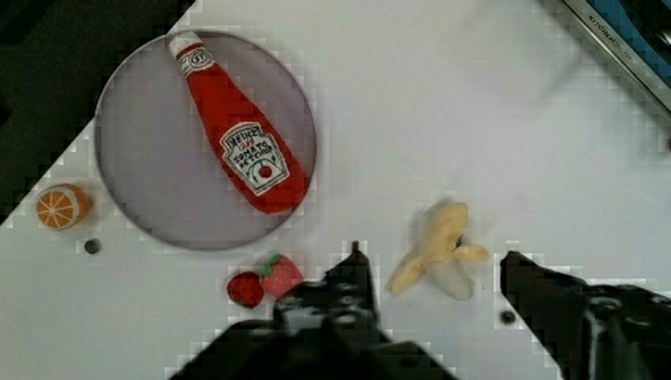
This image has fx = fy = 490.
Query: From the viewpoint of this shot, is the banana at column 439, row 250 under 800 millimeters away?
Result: yes
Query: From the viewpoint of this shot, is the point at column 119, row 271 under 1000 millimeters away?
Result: yes
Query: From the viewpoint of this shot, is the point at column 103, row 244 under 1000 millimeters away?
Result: yes
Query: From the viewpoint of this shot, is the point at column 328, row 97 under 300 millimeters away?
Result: no
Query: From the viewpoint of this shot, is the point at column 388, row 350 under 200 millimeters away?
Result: yes
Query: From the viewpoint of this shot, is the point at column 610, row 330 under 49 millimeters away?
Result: no
